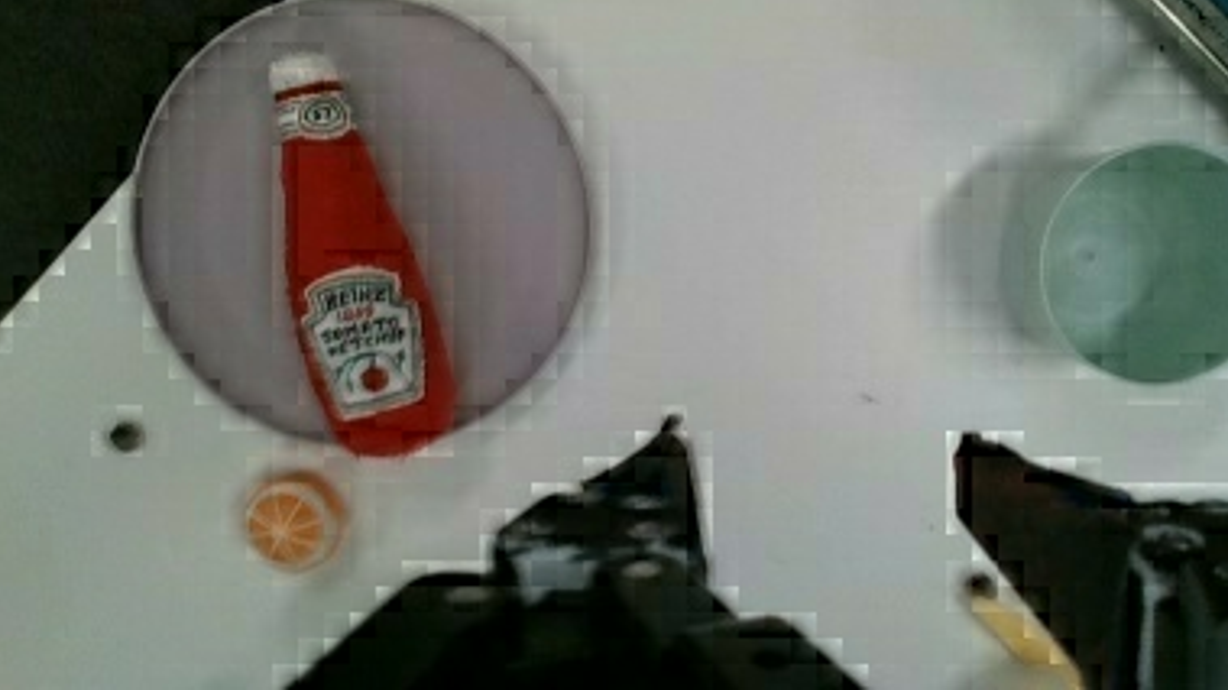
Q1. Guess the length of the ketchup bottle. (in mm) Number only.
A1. 222

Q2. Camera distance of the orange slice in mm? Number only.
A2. 555

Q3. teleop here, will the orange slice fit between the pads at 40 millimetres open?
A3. No

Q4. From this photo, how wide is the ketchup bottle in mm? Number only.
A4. 62

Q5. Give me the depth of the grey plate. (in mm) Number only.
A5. 553

